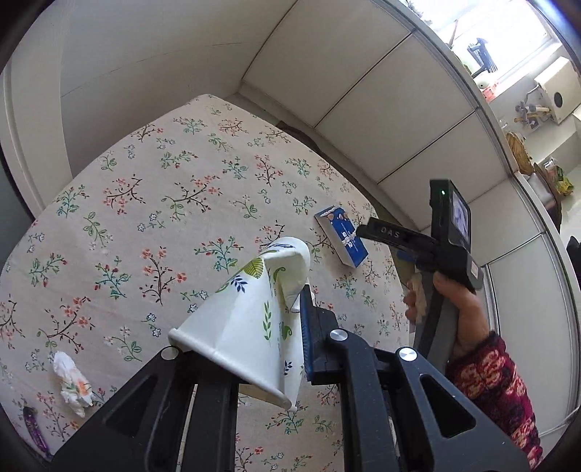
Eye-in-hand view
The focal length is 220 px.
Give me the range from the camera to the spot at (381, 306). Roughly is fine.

15 in

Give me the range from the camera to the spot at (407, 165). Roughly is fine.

35 in

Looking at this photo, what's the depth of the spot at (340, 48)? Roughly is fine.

24 in

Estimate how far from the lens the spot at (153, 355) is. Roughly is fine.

6 in

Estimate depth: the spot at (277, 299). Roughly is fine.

5 in

